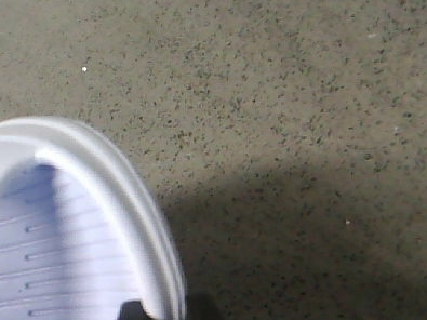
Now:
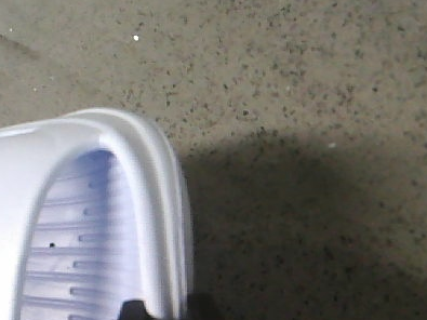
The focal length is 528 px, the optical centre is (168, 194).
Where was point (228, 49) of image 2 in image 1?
[158, 75]
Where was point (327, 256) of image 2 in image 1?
[227, 214]
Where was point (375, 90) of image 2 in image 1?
[258, 100]
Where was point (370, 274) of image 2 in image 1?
[254, 221]
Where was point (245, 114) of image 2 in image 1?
[171, 122]
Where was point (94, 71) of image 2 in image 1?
[50, 96]
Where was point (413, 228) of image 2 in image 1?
[280, 188]
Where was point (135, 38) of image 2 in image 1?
[84, 69]
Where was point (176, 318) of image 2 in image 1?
on the gripper
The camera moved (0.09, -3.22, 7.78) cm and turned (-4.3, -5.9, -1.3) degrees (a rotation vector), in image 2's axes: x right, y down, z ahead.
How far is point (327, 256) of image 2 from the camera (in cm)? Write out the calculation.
Match in image 1: (227, 214)
Lens distortion: small
Without the rotation = (227, 214) rotated by (4.3, 5.9, 1.3) degrees = (283, 176)
Disparity in y = 176 − 256 = -80 px
Pixels from centre = 176 − 194 = -18 px
Depth = (focal length × move down − pixels from centre × move ahead) ÷ disparity = (528 × (-3.22) − (-18) × 7.78) ÷ (-80) = (-1700.16 − (-140.04)) ÷ (-80) = -1560.12 ÷ (-80) = 19.5 cm
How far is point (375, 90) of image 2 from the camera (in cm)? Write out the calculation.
Match in image 1: (258, 100)
Lens distortion: small
Without the rotation = (258, 100) rotated by (4.3, 5.9, 1.3) degrees = (320, 58)
Disparity in x = 320 − 375 = -55 px
Pixels from centre = 320 − 168 = 152 px
Depth = (focal length × move right − pixels from centre × move ahead) ÷ disparity = (528 × 0.09 − 152 × 7.78) ÷ (-55) = (47.52 − 1182.56) ÷ (-55) = -1135.04 ÷ (-55) = 20.6 cm
